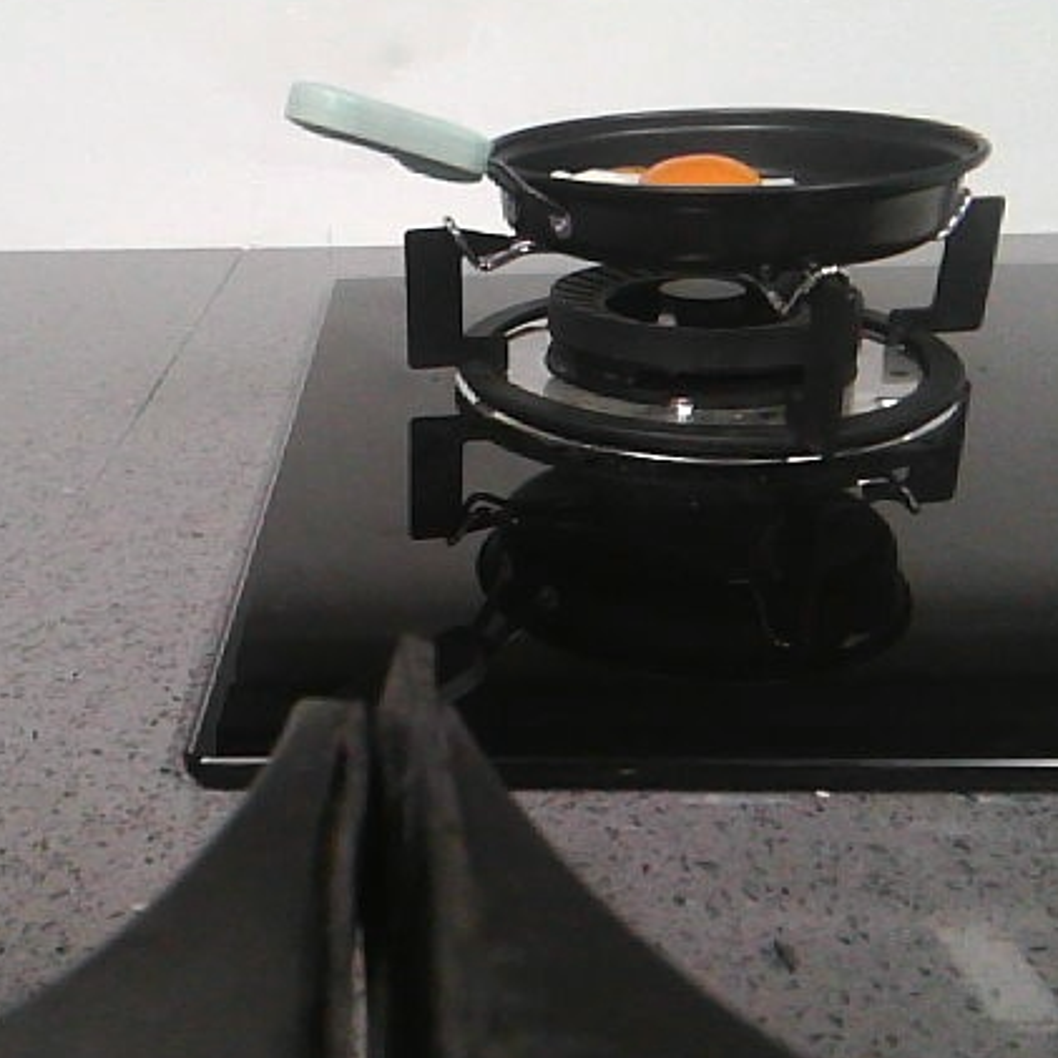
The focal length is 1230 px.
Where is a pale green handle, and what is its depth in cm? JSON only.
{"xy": [441, 149], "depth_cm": 36.1}
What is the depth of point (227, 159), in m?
0.696
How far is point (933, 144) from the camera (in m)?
0.435
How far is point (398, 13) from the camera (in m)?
0.660
